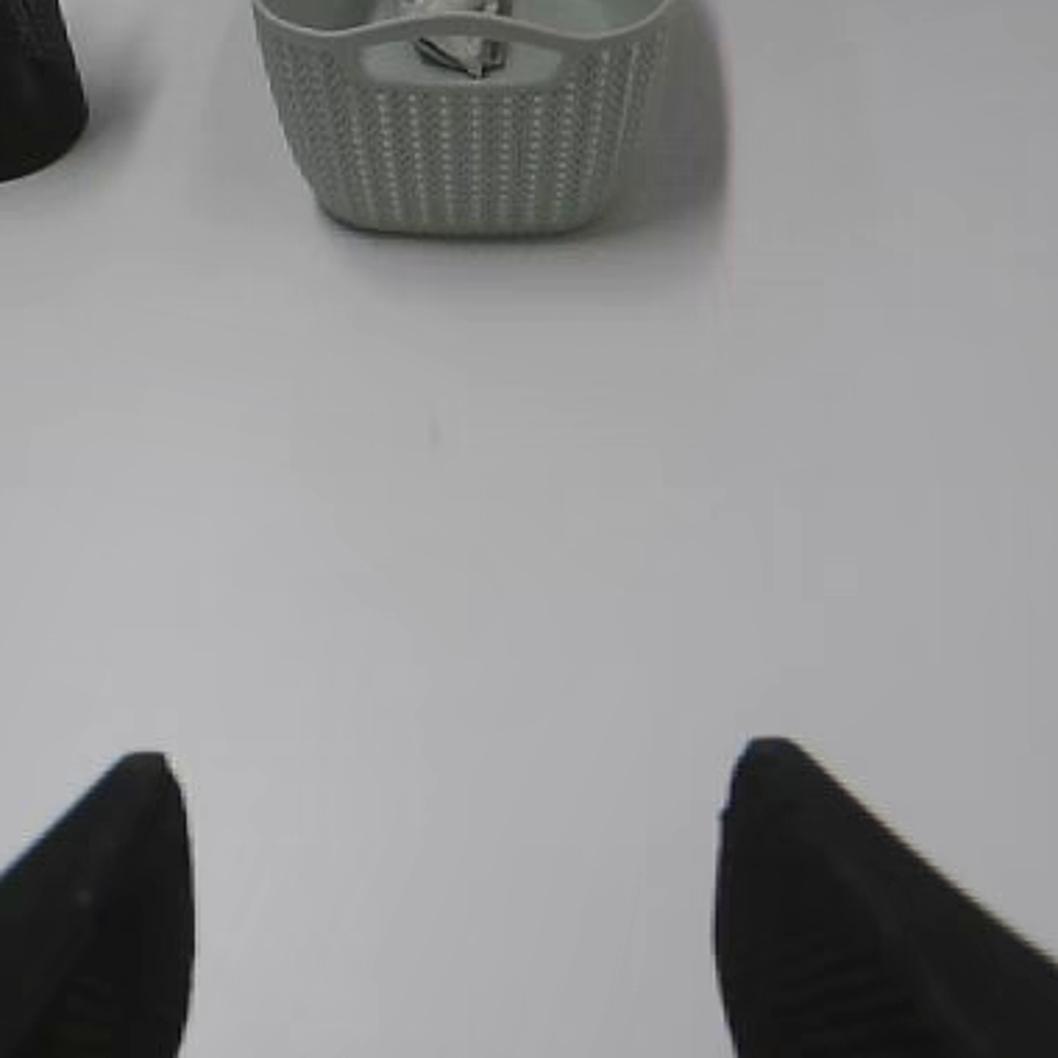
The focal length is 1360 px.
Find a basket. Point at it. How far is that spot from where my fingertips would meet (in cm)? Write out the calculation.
Where the fingertips would meet: pixel (460, 856), depth: about 12.1 cm
Basket: pixel (416, 148), depth: about 47.0 cm
Ahead = object depth - fingertip depth = 47.0 - 12.1 = 34.9 cm
Right of the fingertips: about -1.9 cm
Down from the fingertips: about -17.0 cm
Total distance = sqrt(ahead^2 + right^2 + down^2) = sqrt(34.9^2 + (-1.9)^2 + (-17.0)^2) = 38.9 cm
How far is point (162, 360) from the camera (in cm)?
47.6
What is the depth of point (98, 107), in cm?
56.5
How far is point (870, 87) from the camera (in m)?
0.560
